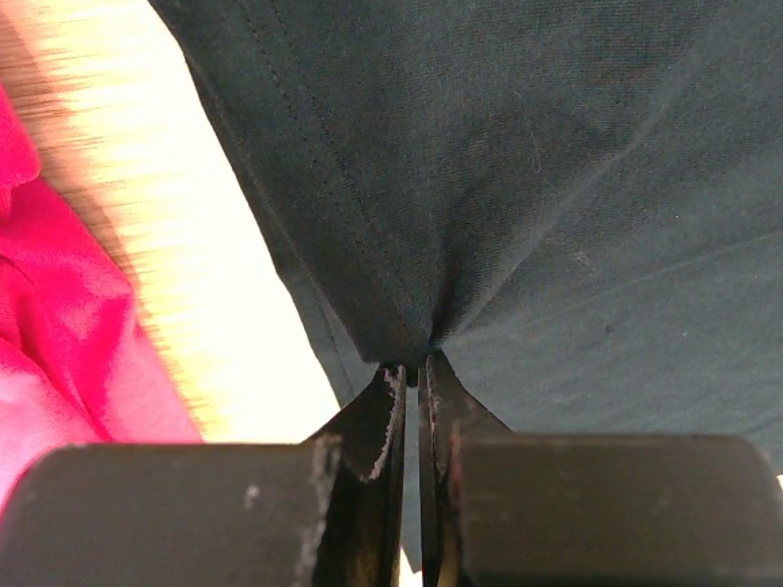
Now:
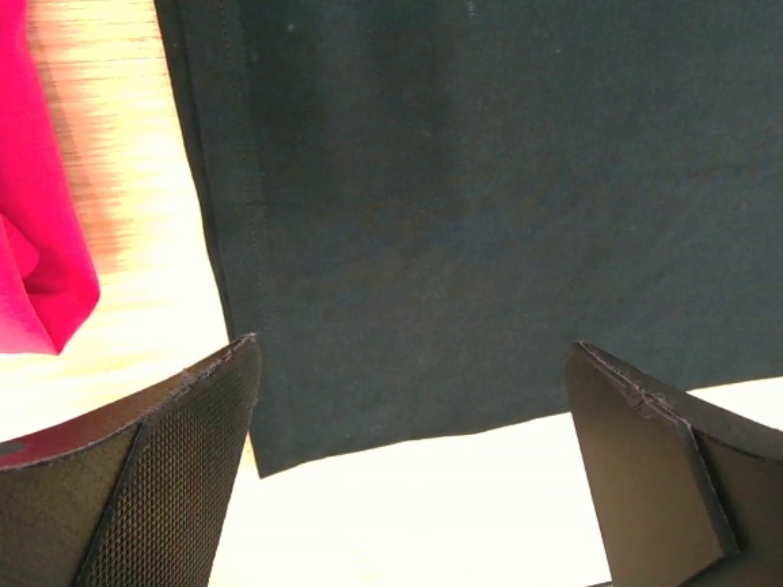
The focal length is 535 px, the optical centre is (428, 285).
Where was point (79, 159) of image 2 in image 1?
[194, 382]
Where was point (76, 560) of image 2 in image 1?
on the gripper
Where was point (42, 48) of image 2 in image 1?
[153, 314]
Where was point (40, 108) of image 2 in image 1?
[160, 374]
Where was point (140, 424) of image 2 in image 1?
on the gripper
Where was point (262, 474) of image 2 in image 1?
hidden
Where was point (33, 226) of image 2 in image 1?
hidden
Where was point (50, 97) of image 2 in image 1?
[163, 346]
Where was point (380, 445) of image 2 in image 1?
hidden
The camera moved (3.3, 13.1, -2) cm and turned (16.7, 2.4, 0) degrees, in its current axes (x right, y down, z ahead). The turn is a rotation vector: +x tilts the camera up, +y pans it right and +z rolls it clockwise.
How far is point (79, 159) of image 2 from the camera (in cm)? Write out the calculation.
Same point in image 1: (194, 382)
Lens distortion: small
With the camera's turn undone = (194, 382) rotated by (-16.7, -2.4, 0) degrees = (140, 561)
Parallax in y = 561 - 159 = 402 px
Pixels from centre = 561 - 285 = 276 px
Depth = (focal length * move down - pixels from centre * move ahead) / parallax = (535 * 13.1 - 276 * (-2)) / 402 = (7008.5 - (-552)) / 402 = 7560.5 / 402 = 18.8 cm
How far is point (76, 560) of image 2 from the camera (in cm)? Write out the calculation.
Same point in image 1: it moves with the camera, so can't triangulate
Depth by eye: about 7.0 cm
